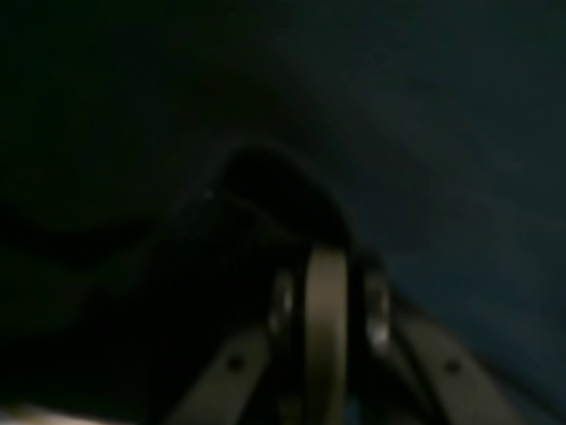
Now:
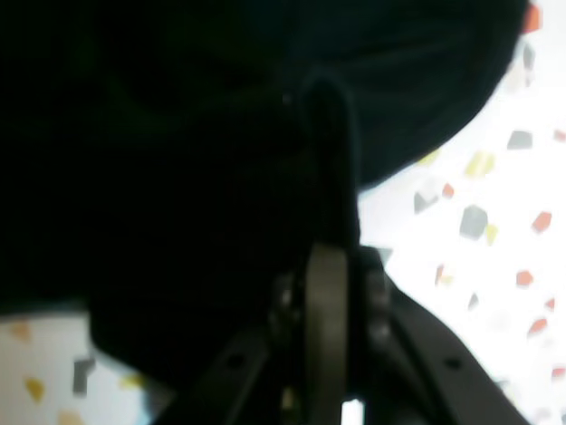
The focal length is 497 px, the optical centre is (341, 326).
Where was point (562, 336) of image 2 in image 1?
out of view
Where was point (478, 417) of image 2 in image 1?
on the gripper
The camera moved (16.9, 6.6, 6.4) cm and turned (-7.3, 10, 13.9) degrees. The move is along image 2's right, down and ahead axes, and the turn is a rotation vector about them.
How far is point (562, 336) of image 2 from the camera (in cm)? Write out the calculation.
Same point in image 1: out of view, so can't triangulate
Depth by eye ≈ 23.0 cm
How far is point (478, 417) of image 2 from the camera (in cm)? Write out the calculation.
Same point in image 1: it moves with the camera, so can't triangulate
Depth by eye ≈ 7.0 cm
